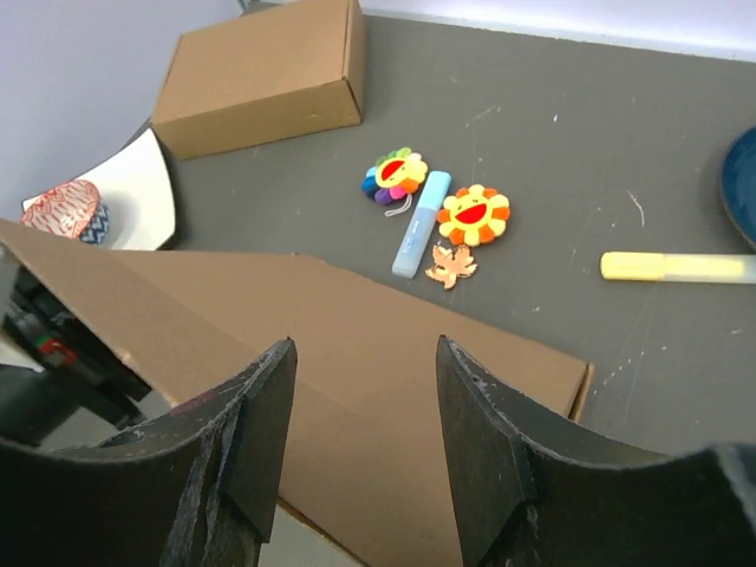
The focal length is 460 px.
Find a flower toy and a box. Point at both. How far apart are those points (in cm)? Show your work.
Flower toy: pixel (474, 217), depth ≈ 43.1 cm
Box: pixel (274, 73), depth ≈ 54.7 cm
Difference across the image ≈ 28.4 cm
Depth difference = 54.7 − 43.1 = 11.6 cm
Distance = √(difference across the image² + depth difference²) = √(28.4² + 11.6²) = 30.7 cm
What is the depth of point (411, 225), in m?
0.45
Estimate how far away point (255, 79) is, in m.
0.55
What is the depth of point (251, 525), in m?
0.09
